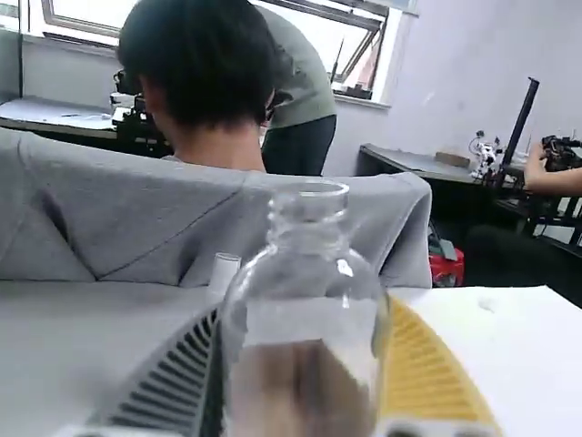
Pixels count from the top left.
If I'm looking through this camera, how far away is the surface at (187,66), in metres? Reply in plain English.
The camera is 0.48 metres from the surface at (187,66).
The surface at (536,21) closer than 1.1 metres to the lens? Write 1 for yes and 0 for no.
0
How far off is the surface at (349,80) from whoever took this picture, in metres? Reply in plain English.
Looks like 2.36 metres.
